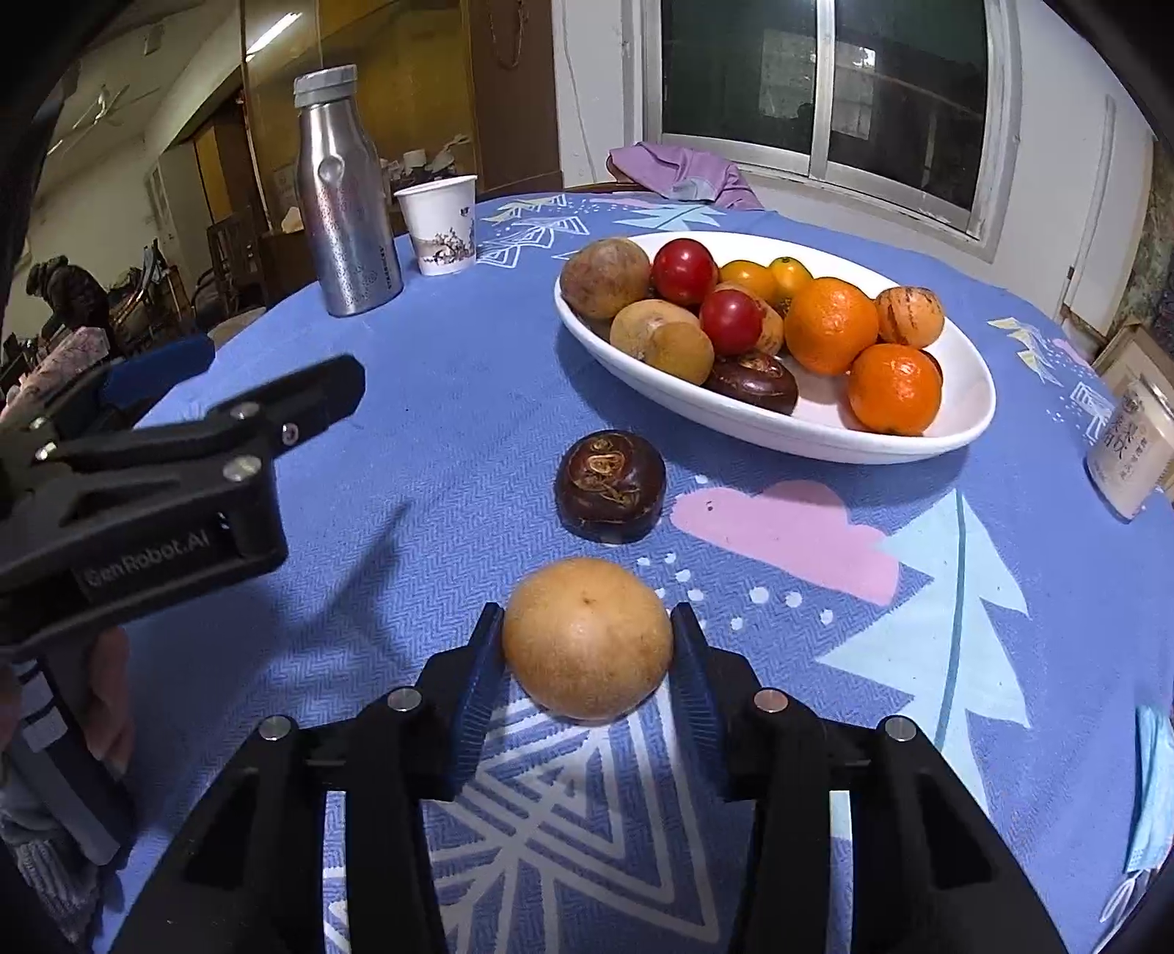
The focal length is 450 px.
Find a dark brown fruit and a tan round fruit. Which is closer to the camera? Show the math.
Dark brown fruit: at (611, 486), depth ≈ 14.7 cm
Tan round fruit: at (588, 637), depth ≈ 10.1 cm
Depths: 10.1 < 14.7
Answer: tan round fruit
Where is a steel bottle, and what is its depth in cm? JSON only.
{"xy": [345, 199], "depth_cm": 24.4}
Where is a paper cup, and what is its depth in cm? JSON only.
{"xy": [441, 224], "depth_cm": 31.2}
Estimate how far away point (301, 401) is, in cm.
9.2
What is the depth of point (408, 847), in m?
0.043
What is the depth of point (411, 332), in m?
0.274
